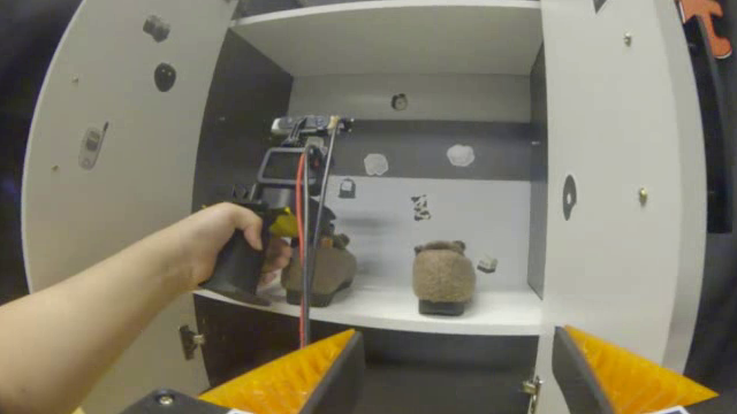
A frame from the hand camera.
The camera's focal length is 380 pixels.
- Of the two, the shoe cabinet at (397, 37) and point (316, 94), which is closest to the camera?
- The shoe cabinet at (397, 37) is nearer.
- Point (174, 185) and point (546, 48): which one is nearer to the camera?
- Pretty sure it's point (546, 48).
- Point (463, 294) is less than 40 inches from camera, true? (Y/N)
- Y
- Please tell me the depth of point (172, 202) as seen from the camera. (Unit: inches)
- 17.5 inches from the camera.
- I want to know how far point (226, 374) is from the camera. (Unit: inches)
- Its depth is about 21.0 inches.
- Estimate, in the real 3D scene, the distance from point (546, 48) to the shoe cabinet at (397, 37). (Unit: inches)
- My estimate is 10.3 inches.
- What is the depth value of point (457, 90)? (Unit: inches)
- Roughly 25.9 inches from the viewpoint.
